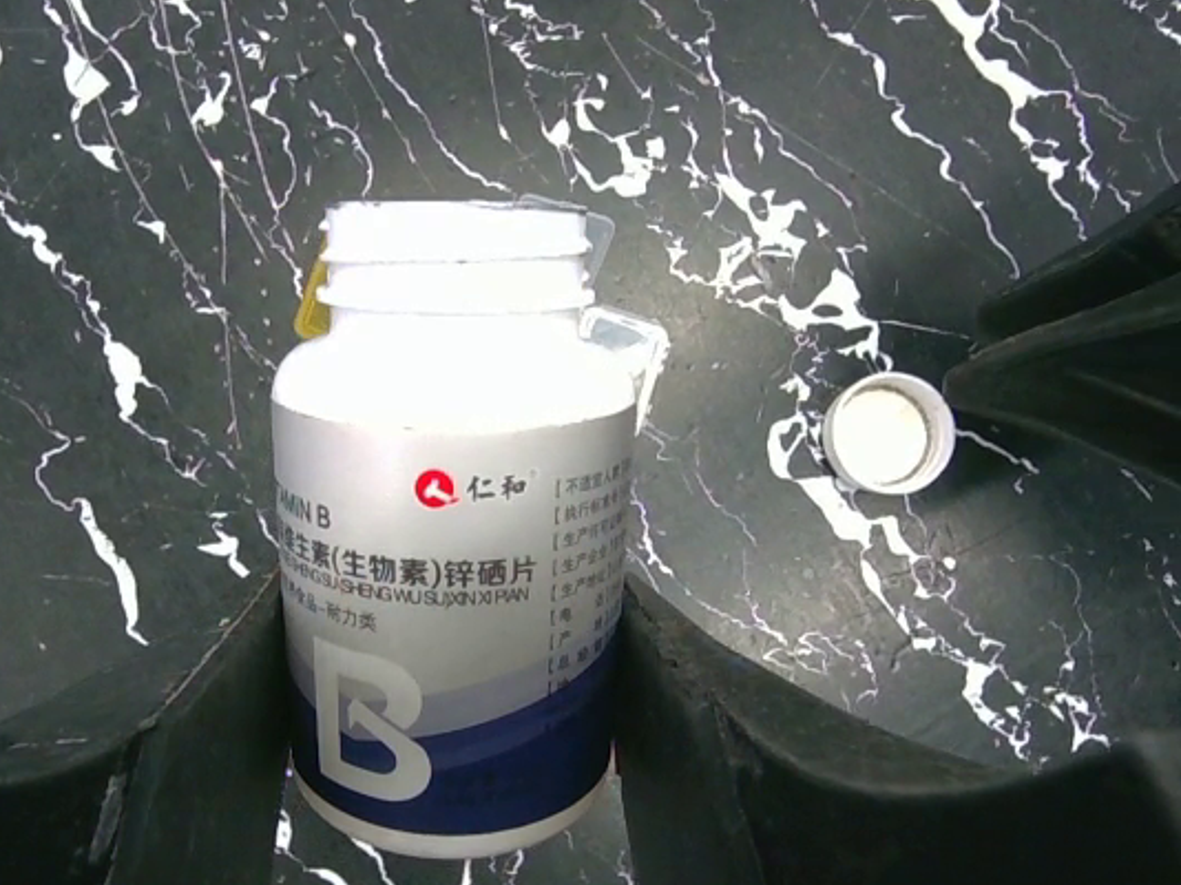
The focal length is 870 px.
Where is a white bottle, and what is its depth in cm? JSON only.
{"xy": [452, 430], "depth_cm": 10.0}
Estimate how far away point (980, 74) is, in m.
0.300
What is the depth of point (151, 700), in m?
0.089
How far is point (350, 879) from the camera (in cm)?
29.0
